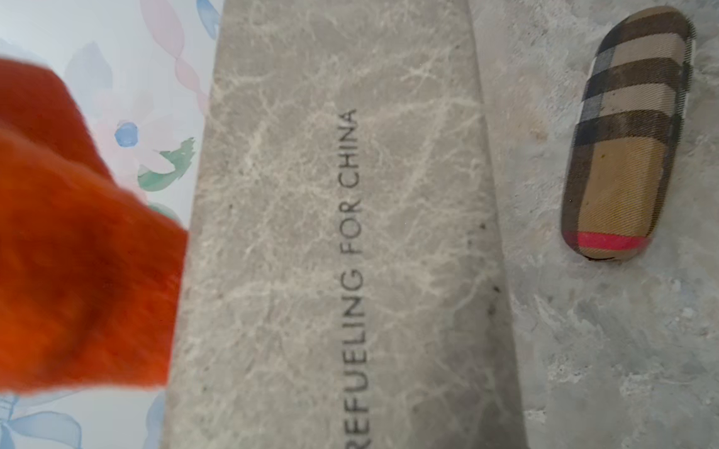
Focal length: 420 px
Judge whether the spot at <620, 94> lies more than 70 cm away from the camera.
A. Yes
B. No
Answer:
B.
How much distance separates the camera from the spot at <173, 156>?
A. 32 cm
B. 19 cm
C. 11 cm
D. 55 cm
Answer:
D.
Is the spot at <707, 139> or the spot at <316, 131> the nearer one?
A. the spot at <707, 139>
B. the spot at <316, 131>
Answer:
B.
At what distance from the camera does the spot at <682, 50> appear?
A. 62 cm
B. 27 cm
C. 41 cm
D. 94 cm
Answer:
B.
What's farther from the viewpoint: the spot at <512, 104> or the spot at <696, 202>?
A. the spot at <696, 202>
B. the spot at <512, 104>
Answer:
B.
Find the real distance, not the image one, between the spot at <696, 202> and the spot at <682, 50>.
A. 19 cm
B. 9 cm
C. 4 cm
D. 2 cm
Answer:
B.
